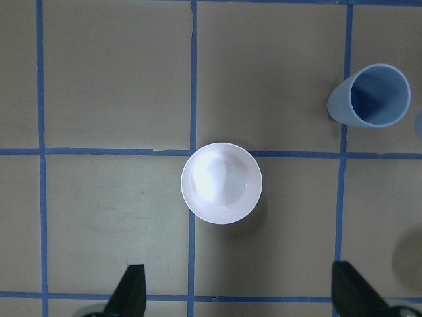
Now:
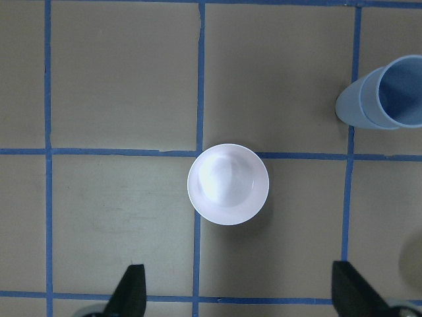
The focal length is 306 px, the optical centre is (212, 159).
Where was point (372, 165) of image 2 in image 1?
[365, 163]
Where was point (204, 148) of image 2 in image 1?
[197, 147]
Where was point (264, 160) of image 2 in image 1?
[258, 158]
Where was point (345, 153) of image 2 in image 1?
[338, 151]
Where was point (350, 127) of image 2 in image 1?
[342, 126]
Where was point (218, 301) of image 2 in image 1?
[213, 300]
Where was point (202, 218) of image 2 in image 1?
[196, 217]
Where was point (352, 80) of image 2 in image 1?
[345, 79]
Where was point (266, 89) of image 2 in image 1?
[259, 88]
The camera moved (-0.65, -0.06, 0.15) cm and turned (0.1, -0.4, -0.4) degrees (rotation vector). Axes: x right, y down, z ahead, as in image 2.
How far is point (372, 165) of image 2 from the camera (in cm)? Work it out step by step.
Match in image 1: (365, 163)
Lens distortion: small
With the camera's turn undone = (365, 163) rotated by (-0.1, 0.4, 0.4) degrees = (368, 165)
Shift in x = 368 − 372 = -4 px, too small to triangulate
Depth by eye ≈ 48.8 cm
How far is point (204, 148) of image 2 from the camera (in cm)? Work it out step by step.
Match in image 1: (197, 147)
Lens distortion: small
With the camera's turn undone = (197, 147) rotated by (-0.1, 0.4, 0.4) degrees = (199, 147)
Shift in x = 199 − 204 = -5 px, too small to triangulate
Depth by eye ≈ 48.7 cm
